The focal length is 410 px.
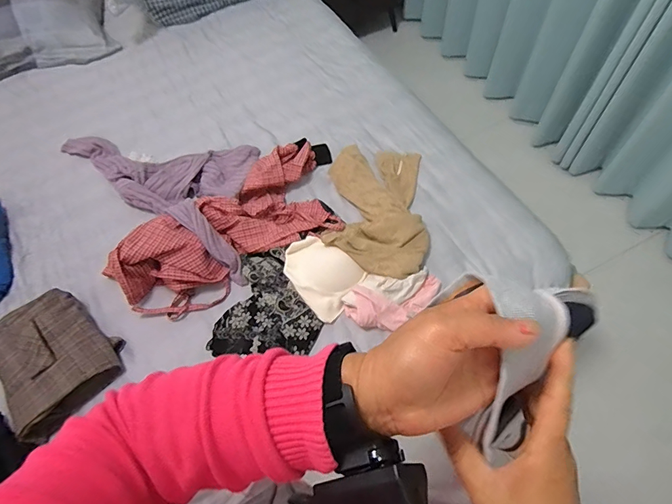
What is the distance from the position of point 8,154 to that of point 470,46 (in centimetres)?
188.2

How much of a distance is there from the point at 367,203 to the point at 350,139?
274 mm

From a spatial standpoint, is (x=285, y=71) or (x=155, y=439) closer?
(x=155, y=439)

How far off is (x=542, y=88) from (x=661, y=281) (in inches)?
33.03

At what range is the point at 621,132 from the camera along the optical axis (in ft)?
4.638

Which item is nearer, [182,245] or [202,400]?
[202,400]

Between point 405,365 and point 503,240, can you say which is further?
point 503,240

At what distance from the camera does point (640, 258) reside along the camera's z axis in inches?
58.69

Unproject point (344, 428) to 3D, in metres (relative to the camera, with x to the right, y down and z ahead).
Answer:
(0.005, 0.108, 0.250)

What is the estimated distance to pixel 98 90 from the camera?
143.5cm

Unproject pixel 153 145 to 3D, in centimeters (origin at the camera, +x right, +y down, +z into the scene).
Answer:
(-56.2, -32.8, 125.6)

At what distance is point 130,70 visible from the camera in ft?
4.659

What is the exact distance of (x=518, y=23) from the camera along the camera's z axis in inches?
63.66

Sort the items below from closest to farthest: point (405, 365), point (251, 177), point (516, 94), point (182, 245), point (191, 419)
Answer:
point (405, 365) < point (191, 419) < point (182, 245) < point (251, 177) < point (516, 94)

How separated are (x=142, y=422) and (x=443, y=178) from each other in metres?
0.946

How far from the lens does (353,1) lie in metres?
2.073

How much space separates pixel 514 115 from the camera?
179.3 centimetres

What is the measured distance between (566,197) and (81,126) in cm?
178.0

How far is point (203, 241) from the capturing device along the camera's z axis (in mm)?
930

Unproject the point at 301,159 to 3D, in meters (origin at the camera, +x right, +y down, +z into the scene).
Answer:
(-0.094, -0.252, 1.110)

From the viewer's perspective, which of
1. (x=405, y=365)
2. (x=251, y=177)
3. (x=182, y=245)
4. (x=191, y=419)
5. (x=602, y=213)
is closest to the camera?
(x=405, y=365)

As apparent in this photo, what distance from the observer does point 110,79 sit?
1.439m

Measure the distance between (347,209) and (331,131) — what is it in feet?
1.056
